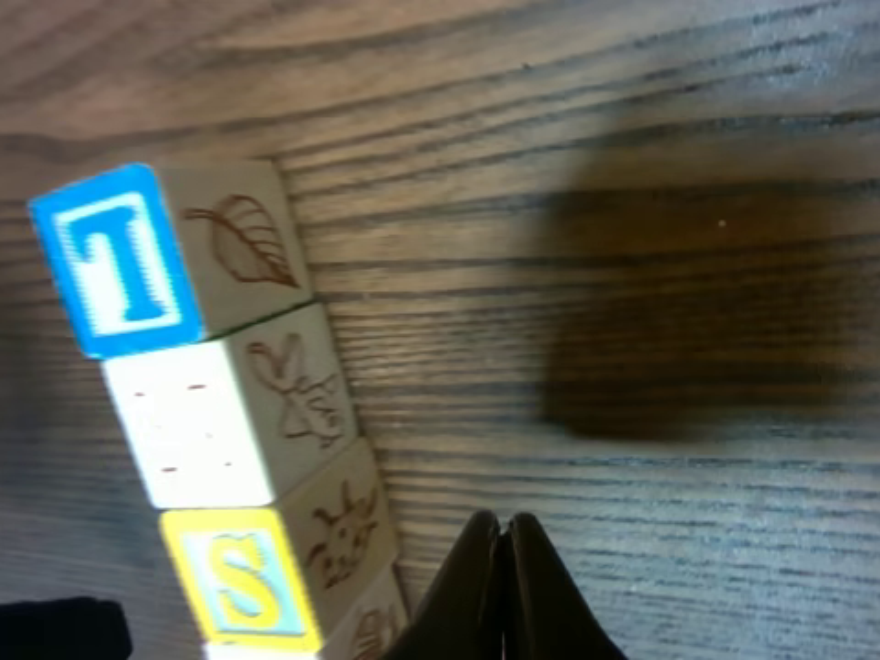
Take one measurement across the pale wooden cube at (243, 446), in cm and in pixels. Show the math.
Actual size ≈ 3.0 cm
Opposite edges: (214, 340), (259, 505)
Size in pixels = √((259 − 214)² + (505 − 340)²) = 171 px
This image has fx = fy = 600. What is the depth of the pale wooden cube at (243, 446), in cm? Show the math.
Distance = focal length × actual size / size in pixels = 600 × 3.0 / 171 = 10.5 cm
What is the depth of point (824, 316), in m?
0.093
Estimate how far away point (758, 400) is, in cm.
10.0
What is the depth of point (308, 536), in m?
0.108
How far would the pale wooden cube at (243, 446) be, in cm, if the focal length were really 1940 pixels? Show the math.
Distance = focal length × actual size / size in pixels = 1940 × 3.0 / 171 = 34.0 cm
